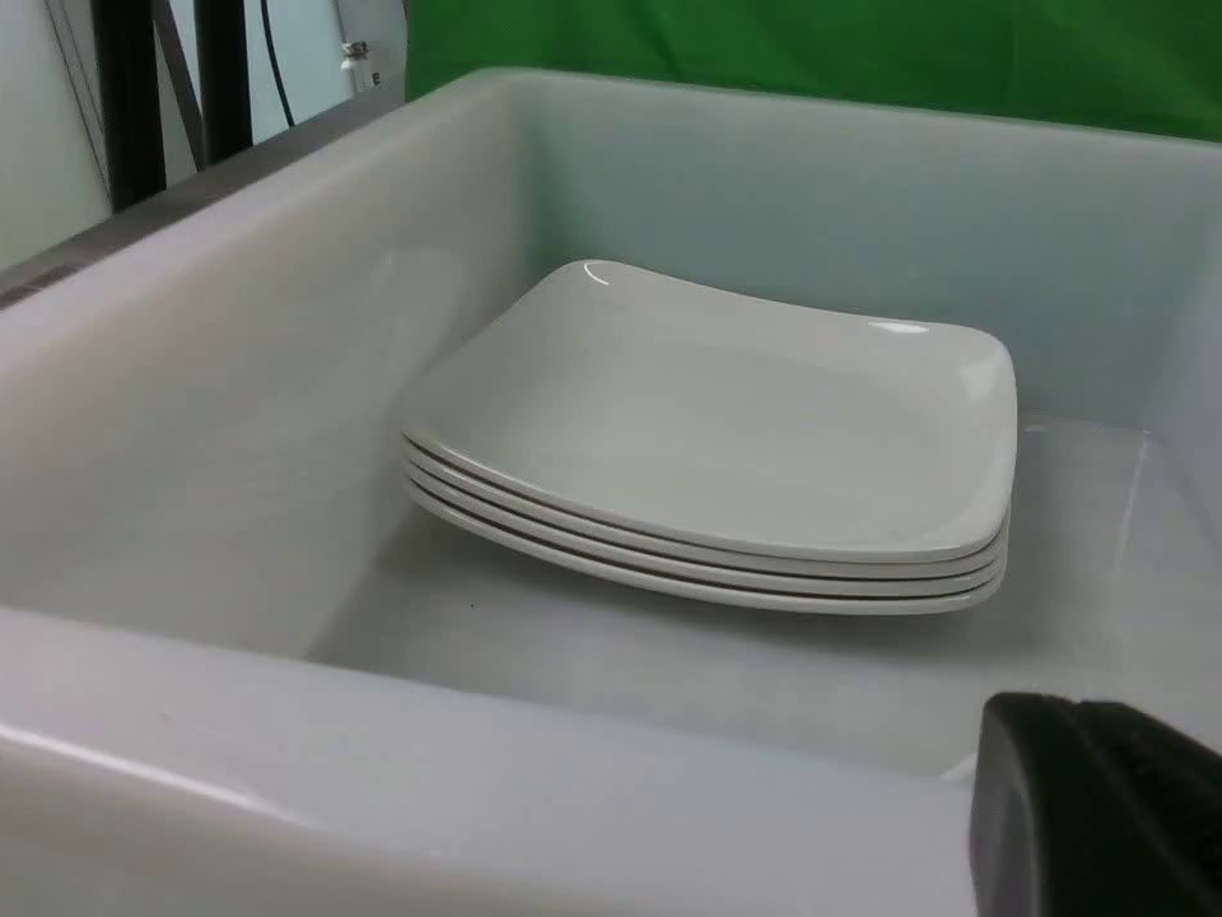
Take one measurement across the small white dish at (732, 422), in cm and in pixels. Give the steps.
Actual span ≈ 24.4 cm
Opposite edges: (441, 364), (1012, 469)
Apparent span = √((1012 − 441)² + (469 − 364)²) = 581 px
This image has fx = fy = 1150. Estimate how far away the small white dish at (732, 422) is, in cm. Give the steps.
Depth = focal length × actual span ÷ apparent span = 1150 × 24.4 ÷ 581 = 48.3 cm
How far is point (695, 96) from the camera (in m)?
0.590
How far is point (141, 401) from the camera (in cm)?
30.2
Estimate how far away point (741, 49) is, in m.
0.621
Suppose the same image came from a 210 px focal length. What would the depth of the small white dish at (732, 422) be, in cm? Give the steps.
Depth = focal length × actual span ÷ apparent span = 210 × 24.4 ÷ 581 = 8.8 cm
